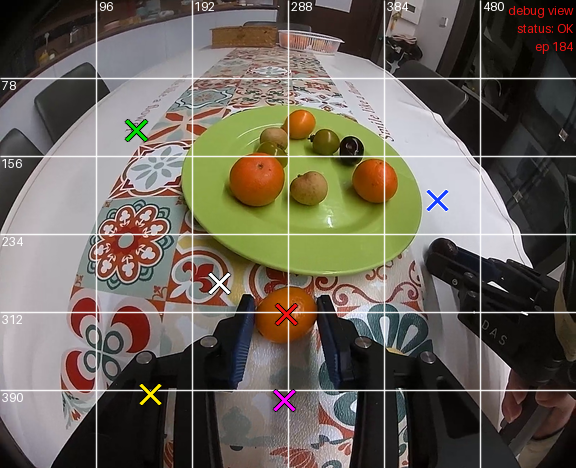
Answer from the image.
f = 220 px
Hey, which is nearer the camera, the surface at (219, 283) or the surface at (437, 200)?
surface at (219, 283)
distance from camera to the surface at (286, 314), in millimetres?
108
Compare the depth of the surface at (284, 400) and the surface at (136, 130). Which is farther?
surface at (136, 130)
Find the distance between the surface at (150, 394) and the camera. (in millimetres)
51
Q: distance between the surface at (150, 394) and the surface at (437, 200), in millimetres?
297
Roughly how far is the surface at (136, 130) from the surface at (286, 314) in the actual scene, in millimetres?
314
